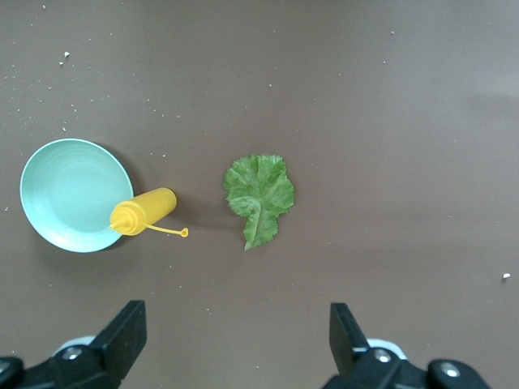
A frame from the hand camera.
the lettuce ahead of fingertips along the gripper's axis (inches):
14.9
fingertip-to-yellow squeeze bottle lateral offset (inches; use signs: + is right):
-6.0
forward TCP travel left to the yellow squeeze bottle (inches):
9.7
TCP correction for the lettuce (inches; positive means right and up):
(0.3, 1.3)
